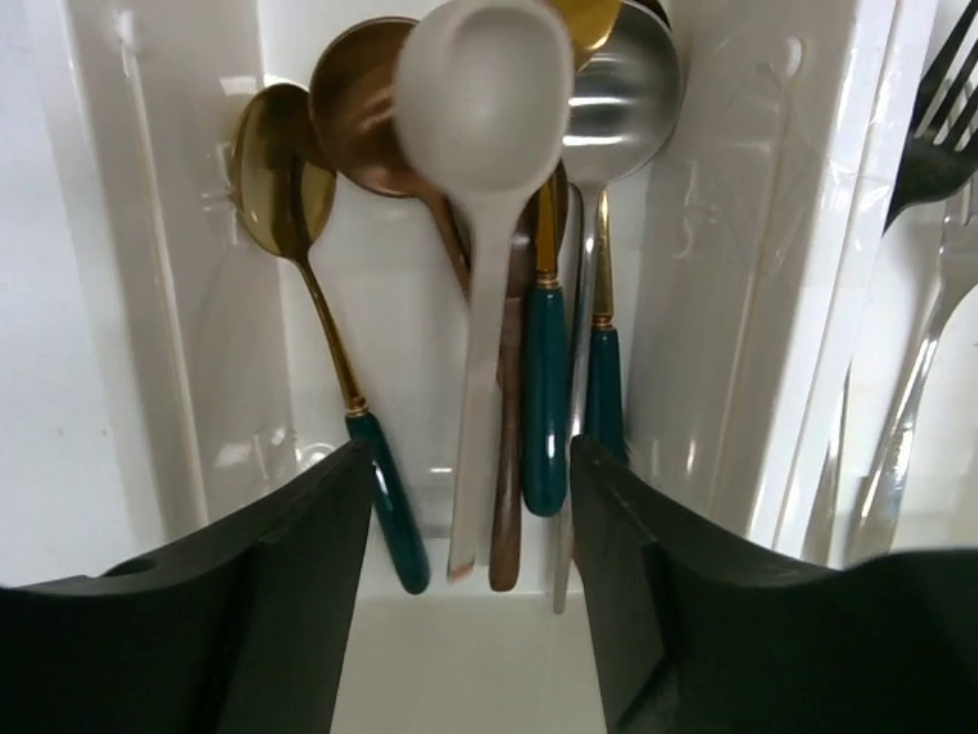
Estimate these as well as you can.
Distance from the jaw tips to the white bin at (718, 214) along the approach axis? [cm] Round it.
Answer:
Roughly 5 centimetres.
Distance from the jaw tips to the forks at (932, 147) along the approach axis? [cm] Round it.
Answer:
Roughly 9 centimetres.
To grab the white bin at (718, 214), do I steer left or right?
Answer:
Right.
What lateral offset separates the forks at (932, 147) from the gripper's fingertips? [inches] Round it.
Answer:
Right 5 inches.
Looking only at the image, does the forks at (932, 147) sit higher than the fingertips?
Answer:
Yes.
